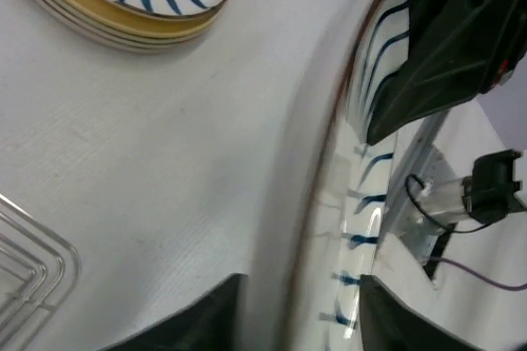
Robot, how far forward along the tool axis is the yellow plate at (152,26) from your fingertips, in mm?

That'd be 296 mm.

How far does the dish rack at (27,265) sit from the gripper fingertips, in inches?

Close to 11.2 in.

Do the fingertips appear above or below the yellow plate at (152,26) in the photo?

The fingertips appear below the yellow plate at (152,26) in the photo.

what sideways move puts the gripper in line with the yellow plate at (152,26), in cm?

It's 14.2 cm left.

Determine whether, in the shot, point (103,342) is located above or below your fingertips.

Point (103,342) appears below the fingertips in the shot.

